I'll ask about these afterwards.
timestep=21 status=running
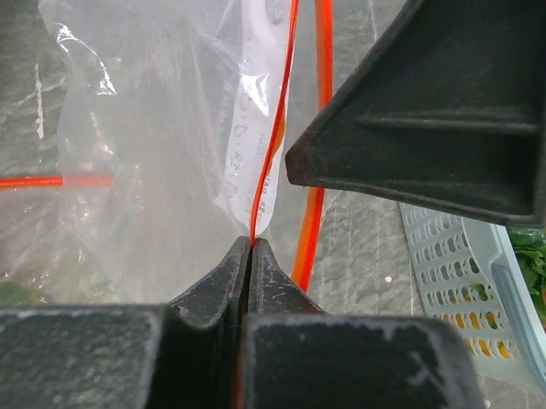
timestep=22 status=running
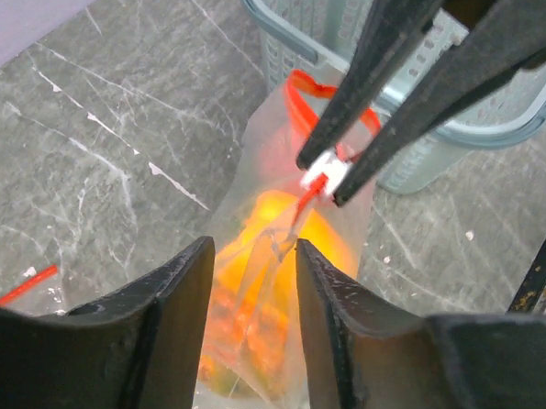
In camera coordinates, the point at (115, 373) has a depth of fifty-nine millimetres.
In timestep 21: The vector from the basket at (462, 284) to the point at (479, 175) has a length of two hundred fifty-six millimetres.
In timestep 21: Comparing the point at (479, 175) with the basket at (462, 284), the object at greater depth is the basket at (462, 284).
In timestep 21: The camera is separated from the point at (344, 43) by five hundred eleven millimetres.
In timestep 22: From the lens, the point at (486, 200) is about four hundred forty millimetres away.
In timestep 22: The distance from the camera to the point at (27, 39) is five hundred one millimetres.
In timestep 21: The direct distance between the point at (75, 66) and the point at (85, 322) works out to four hundred ninety-six millimetres.
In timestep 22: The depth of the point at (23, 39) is four hundred ninety-eight millimetres.
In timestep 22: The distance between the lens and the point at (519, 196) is four hundred forty-four millimetres.
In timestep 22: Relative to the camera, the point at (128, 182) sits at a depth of four hundred thirty-three millimetres.
